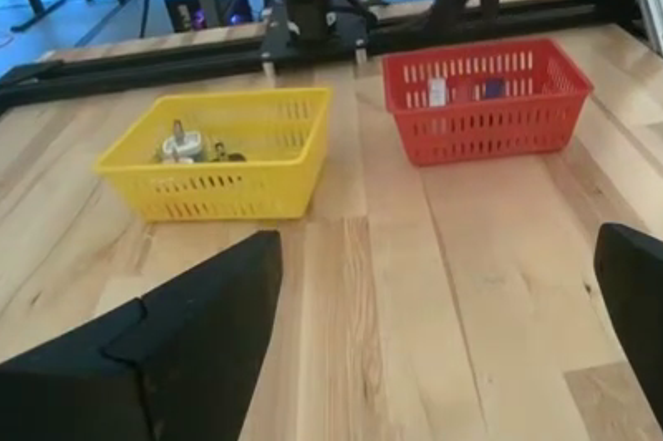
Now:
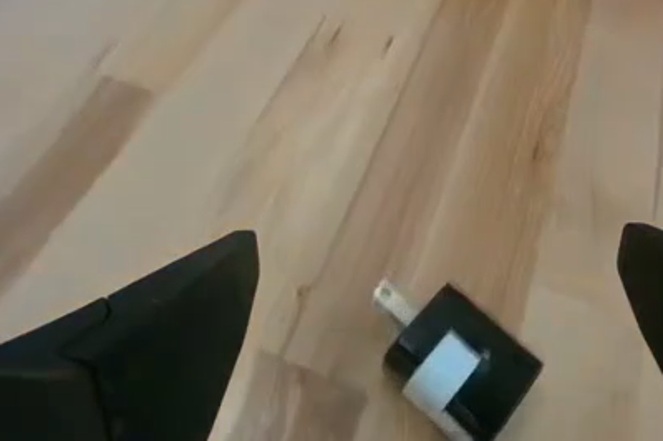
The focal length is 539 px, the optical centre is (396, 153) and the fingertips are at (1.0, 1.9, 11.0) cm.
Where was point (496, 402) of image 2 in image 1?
out of view
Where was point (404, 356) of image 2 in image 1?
out of view
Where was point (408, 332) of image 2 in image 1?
out of view
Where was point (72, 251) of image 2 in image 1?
out of view
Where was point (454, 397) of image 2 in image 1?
out of view
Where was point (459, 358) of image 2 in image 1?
out of view
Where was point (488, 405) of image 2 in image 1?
out of view
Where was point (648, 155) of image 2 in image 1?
[456, 343]
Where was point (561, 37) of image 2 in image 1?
[354, 276]
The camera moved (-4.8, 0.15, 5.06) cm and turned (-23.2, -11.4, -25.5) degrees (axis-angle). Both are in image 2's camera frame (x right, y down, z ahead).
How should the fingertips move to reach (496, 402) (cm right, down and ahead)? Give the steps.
Match in image 1: out of view, so can't triangulate
Depth by eye ≈ 15.1 cm
Right of the camera = (x − centre x) × depth / focal length = (496 − 396) × 15.1 / 539 = 2.8 cm
Down from the camera = (y − centre y) × depth / focal length = (402 − 153) × 15.1 / 539 = 7.0 cm
Offset = (right, down, depth) − fingertips = (2.8, 7.0, 15.1) − (1.0, 1.9, 11.0) = (1.8, 5.1, 4.1) cm
Between the fingers? no
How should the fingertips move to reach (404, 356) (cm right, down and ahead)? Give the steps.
Match in image 1: out of view, so can't triangulate
Depth by eye ≈ 15.9 cm
Right of the camera = (x − centre x) × depth / focal length = (404 − 396) × 15.9 / 539 = 0.2 cm
Down from the camera = (y − centre y) × depth / focal length = (356 − 153) × 15.9 / 539 = 6.0 cm
Offset = (right, down, depth) − fingertips = (0.2, 6.0, 15.9) − (1.0, 1.9, 11.0) = (-0.8, 4.1, 4.9) cm
Between the fingers? no
